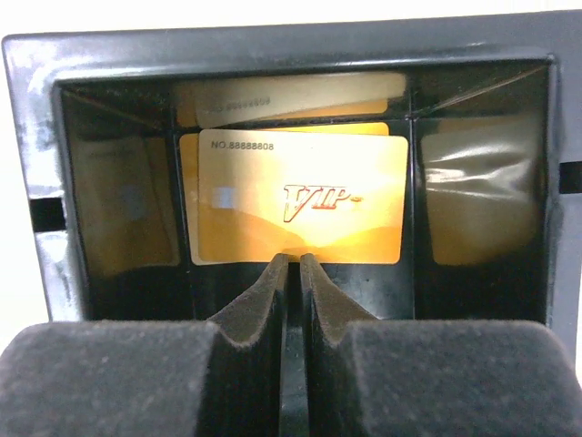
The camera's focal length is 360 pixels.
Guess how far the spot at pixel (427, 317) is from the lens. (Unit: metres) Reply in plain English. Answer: In this image, the depth of the spot at pixel (427, 317) is roughly 0.146 metres.
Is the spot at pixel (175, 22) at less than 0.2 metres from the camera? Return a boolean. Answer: True
